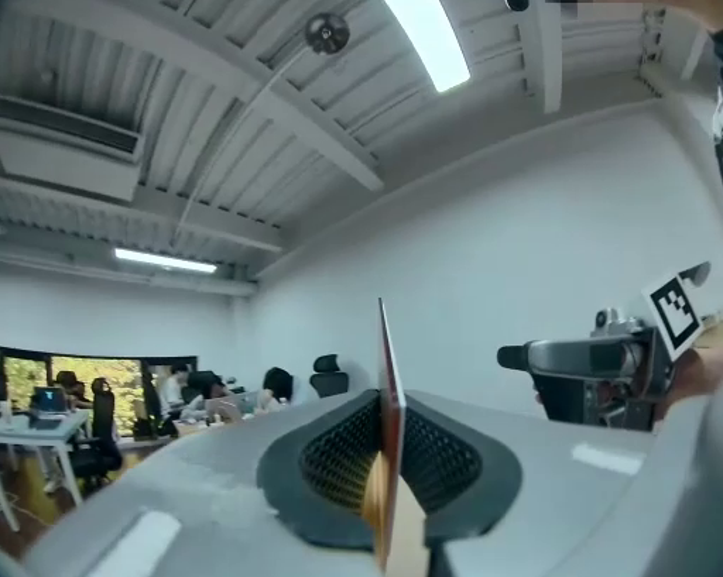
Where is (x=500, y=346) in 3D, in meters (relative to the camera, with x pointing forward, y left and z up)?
(1.293, -0.962, -0.411)

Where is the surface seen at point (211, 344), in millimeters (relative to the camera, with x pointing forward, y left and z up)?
(3220, 2567, -965)

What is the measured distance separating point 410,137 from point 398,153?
195mm

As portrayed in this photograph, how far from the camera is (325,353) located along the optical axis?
2293 mm

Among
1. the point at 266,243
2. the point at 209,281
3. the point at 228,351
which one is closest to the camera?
the point at 266,243

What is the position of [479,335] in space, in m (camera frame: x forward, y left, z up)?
(1.392, -0.843, -0.341)

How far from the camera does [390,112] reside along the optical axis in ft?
4.540

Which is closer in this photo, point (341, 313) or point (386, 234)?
point (386, 234)

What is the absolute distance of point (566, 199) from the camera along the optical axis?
3.461ft

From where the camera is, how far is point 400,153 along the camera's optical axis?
1.804 metres

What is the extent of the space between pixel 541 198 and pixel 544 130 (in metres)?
0.604

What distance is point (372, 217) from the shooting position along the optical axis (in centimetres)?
208.0

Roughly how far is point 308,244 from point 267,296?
1.183m

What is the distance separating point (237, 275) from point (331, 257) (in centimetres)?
219.6

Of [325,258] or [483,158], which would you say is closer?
[483,158]

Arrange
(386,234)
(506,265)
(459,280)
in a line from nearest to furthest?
(506,265) → (459,280) → (386,234)

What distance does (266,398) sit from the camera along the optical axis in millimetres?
1396

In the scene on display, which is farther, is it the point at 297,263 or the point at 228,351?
the point at 228,351

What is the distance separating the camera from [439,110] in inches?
54.00

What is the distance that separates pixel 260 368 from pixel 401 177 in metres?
3.308

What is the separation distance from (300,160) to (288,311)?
1.831 meters

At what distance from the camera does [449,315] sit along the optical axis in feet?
5.052

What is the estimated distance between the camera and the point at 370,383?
1909 mm
